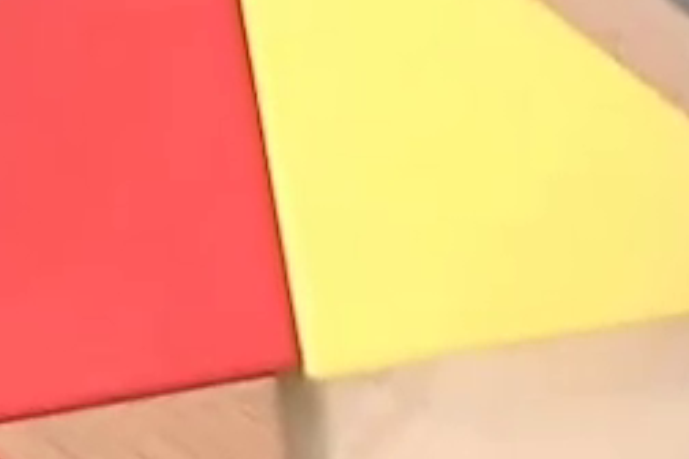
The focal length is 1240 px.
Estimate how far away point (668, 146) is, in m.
0.15
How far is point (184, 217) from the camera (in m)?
0.14
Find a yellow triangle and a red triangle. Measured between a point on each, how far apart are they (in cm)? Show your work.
Yellow triangle: at (488, 187), depth ≈ 14.6 cm
Red triangle: at (56, 236), depth ≈ 14.1 cm
Gap in the image plane ≈ 5.0 cm
Depth gap = 14.6 - 14.1 = 0.5 cm
Total distance = √(gap in the image plane² + depth gap²) = √(5.0² + 0.5²) = 5.0 cm
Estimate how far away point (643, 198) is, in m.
0.15
